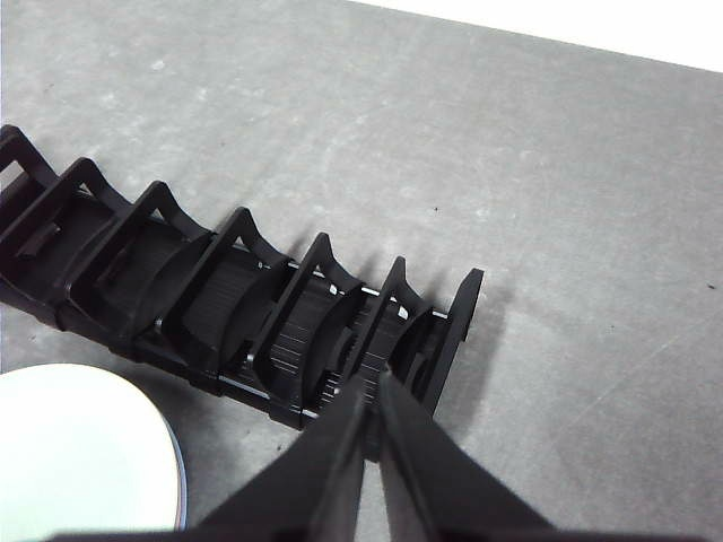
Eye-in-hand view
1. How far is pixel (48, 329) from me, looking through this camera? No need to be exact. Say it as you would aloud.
Forty-one centimetres
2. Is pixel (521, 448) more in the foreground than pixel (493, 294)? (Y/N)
Y
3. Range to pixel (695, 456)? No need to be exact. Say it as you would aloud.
Thirty-three centimetres
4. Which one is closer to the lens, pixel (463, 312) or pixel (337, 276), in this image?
Pixel (463, 312)
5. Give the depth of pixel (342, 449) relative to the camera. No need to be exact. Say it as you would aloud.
Nine centimetres
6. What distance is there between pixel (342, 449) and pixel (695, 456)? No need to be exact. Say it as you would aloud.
Thirty-four centimetres
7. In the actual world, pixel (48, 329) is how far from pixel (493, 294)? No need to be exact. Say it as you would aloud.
Thirty-six centimetres
